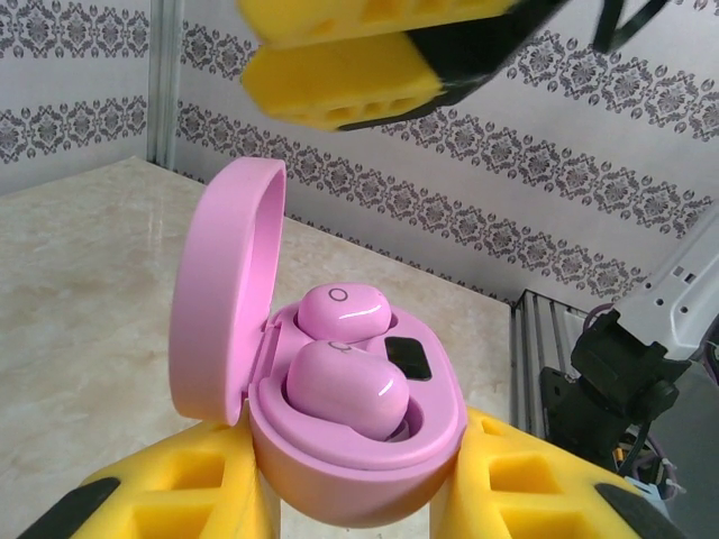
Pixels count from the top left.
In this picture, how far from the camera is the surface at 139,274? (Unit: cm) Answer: Roughly 52.4 cm
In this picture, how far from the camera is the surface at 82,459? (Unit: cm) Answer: Roughly 32.6 cm
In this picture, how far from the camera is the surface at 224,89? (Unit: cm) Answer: Roughly 77.4 cm
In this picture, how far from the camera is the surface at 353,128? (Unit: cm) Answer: Roughly 16.2 cm
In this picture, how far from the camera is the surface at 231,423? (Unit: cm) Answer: Roughly 7.4 cm
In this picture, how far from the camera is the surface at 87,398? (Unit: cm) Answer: Roughly 36.9 cm
